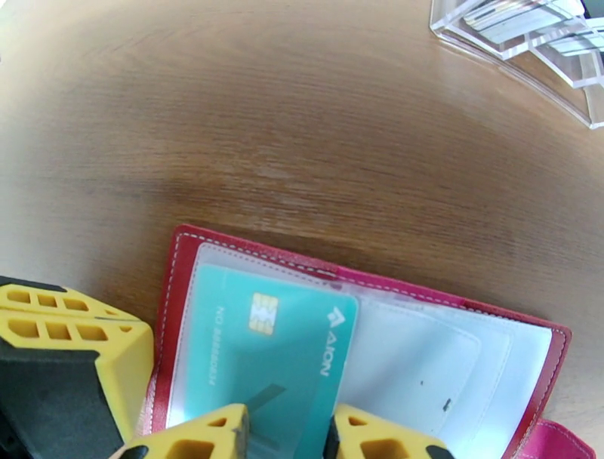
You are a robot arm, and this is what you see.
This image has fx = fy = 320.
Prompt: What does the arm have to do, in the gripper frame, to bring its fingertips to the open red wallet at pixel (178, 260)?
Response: Left by 4.5 centimeters; up by 3.1 centimeters; forward by 3.8 centimeters.

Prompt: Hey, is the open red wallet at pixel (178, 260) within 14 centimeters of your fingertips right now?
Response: Yes.

